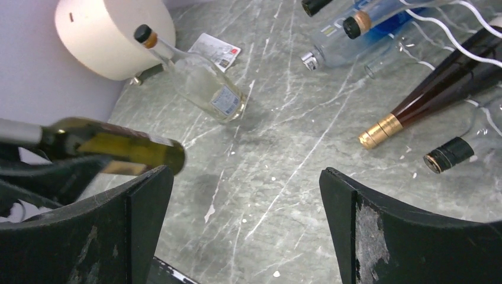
How far does the wine bottle at <79, 136> sit to either side of the jaws?
A. 8.4 inches left
B. 8.4 inches right
=> A
is the black cap at <351, 26> left of the jaws
A. Yes
B. No
=> B
what's the forward distance to the wine bottle at <79, 136> from the fingertips along the gripper's pointing direction
A. 2.3 inches
B. 1.1 inches
C. 4.9 inches
=> C
Forward distance along the gripper's axis, fingertips to the black cap at <351, 26>?
A. 9.4 inches
B. 20.3 inches
=> A
